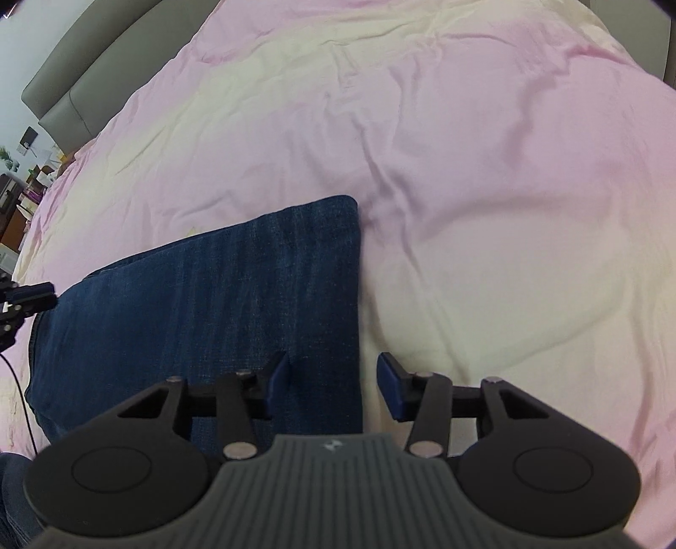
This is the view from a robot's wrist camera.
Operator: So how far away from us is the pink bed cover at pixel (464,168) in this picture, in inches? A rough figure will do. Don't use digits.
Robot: Eight inches
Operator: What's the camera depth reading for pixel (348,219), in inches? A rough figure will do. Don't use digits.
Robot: Eight inches
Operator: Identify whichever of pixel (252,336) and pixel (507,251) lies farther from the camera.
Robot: Pixel (252,336)
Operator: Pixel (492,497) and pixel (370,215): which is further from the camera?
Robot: Pixel (370,215)
